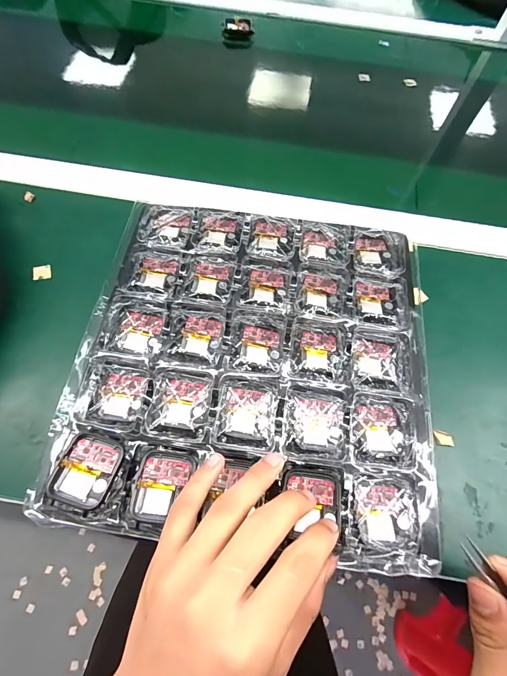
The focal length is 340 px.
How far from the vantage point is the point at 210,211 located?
332 millimetres

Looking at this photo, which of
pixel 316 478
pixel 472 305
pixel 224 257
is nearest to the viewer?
pixel 316 478

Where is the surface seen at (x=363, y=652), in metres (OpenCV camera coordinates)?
(0.256, 0.732, 0.787)

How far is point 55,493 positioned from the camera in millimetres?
214

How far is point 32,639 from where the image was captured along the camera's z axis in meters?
0.750

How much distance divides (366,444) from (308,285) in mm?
142

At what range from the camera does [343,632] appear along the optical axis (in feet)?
2.617

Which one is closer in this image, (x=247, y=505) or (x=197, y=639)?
(x=197, y=639)

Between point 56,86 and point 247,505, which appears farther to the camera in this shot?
point 56,86

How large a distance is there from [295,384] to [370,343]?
71 mm

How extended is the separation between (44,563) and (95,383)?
831 mm

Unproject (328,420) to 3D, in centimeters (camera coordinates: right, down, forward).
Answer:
(5.6, 6.1, 25.3)

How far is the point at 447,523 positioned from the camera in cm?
25.5

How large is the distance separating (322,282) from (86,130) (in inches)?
49.65

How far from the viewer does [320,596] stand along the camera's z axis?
188mm

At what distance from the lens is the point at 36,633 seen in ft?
2.474

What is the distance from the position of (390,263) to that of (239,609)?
0.926ft

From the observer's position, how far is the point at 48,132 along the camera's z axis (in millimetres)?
1044

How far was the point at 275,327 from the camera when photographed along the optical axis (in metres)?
0.280

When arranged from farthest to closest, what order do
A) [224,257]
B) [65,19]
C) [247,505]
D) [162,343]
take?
[65,19], [224,257], [162,343], [247,505]

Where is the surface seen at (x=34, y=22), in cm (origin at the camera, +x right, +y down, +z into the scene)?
(-66.1, -95.2, 102.2)
